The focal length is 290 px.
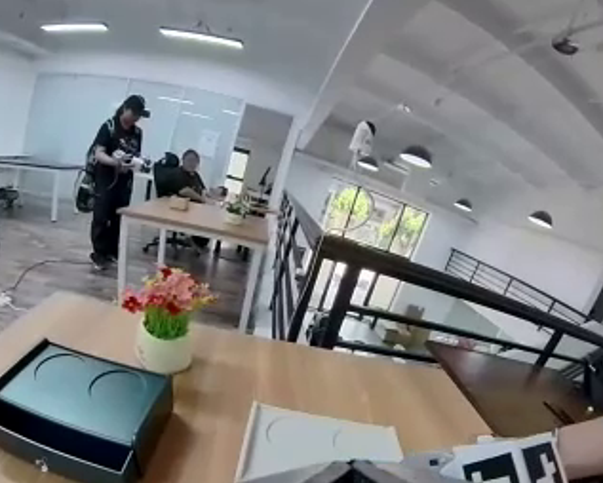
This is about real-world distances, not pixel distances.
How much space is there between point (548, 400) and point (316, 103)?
3680 mm

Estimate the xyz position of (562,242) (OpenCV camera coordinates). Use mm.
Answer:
(5251, -290, 4554)

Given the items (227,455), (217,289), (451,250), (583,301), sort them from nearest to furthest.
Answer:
1. (227,455)
2. (217,289)
3. (583,301)
4. (451,250)

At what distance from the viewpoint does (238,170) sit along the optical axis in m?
5.418

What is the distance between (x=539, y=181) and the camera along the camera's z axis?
16.859ft

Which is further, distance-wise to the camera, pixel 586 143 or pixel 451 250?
pixel 451 250

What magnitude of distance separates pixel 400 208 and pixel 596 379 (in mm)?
5914

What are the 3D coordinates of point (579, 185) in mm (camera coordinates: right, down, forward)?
(5362, -1483, 4290)

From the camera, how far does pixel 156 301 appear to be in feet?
1.548

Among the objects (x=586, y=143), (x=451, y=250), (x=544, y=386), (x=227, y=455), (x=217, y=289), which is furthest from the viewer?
(x=451, y=250)

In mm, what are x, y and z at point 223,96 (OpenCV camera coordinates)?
(-1341, -2506, 4886)

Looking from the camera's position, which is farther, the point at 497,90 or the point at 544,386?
the point at 497,90

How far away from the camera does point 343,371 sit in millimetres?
678

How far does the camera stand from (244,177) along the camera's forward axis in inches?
214.98

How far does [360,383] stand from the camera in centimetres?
64.6

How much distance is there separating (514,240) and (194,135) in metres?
6.861

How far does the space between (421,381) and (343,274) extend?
49.8 cm

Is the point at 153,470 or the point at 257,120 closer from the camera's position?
the point at 153,470

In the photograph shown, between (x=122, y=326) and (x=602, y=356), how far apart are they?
6.992 feet

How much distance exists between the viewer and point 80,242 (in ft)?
10.272

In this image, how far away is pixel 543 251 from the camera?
16.155 feet

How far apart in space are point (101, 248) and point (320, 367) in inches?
119.89

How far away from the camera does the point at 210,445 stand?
1.216ft
